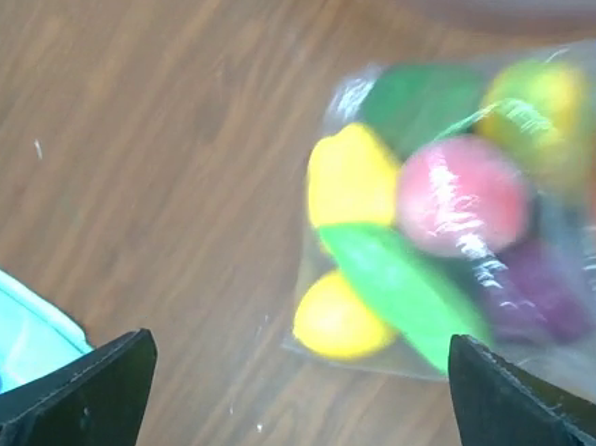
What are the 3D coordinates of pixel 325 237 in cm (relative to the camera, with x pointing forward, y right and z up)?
(34.2, 1.8, -1.0)

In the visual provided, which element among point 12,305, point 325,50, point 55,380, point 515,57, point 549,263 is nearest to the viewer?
point 55,380

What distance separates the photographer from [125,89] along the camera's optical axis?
18.24 inches

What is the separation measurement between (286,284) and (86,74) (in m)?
0.253

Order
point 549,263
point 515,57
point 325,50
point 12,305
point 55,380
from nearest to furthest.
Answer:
point 55,380, point 549,263, point 515,57, point 325,50, point 12,305

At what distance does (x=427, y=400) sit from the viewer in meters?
0.383

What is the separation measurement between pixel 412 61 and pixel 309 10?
9.4 centimetres

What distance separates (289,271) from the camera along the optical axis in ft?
1.365

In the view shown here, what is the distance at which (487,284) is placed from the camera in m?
0.298

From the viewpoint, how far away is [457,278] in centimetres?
30.5

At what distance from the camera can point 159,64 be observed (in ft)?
1.504

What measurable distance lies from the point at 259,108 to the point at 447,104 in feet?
0.518

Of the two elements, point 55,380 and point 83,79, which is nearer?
point 55,380

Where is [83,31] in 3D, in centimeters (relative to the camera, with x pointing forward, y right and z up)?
(47.8, -18.4, 16.4)

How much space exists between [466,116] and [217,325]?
245 mm

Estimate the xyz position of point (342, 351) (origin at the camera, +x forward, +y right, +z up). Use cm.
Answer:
(34.3, 2.9, -8.4)

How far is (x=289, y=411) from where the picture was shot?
404 millimetres

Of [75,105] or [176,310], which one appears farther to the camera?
[75,105]

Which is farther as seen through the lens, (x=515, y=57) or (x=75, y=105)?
(x=75, y=105)

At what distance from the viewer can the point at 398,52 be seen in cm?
41.4

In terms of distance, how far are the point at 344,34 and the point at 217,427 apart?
1.074ft

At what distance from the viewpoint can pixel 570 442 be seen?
0.074 meters
